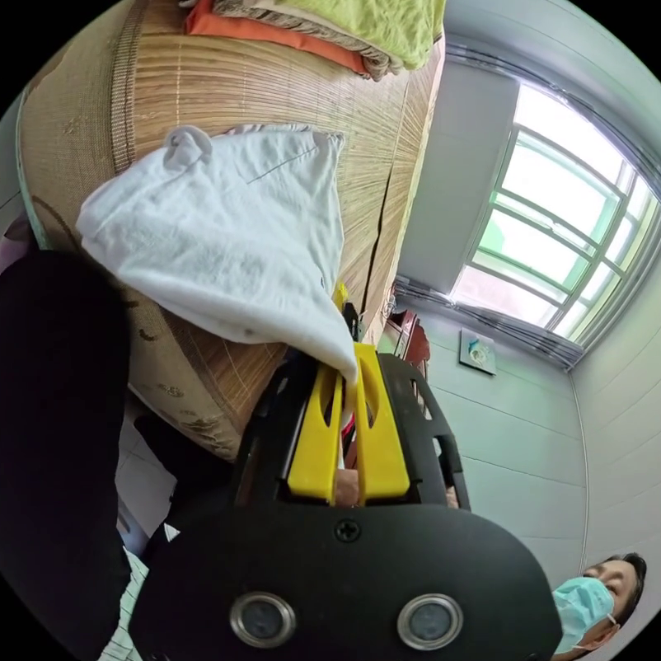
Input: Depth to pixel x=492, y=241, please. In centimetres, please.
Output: approx. 256.7 centimetres
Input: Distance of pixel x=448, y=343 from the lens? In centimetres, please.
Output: approx. 303.6 centimetres
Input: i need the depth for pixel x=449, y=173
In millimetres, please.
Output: approx. 2173 millimetres
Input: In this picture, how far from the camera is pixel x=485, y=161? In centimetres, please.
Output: approx. 189.2 centimetres
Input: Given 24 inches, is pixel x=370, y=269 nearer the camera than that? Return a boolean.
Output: false
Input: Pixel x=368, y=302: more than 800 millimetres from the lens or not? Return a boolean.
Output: true
